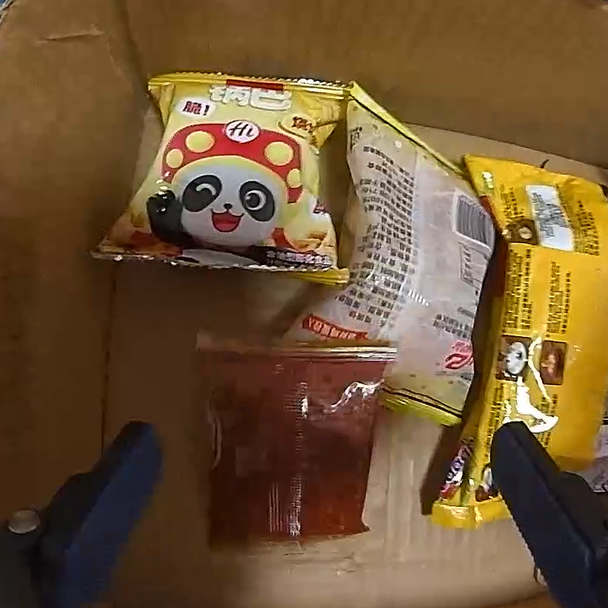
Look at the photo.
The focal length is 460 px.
To reach the dark red packet, the cardboard box near (36, 208) would have to move horizontally in the image, toward the right.
For the cardboard box near (36, 208) to get to the yellow panda bag near (238, 178), it must be dragged across the image to the right.
Along the image's vertical axis, the dark red packet is displaced from the cardboard box near (36, 208) in this direction: down.
The answer for where the dark red packet is vertically in the image relative to the yellow panda bag near (238, 178) is down.
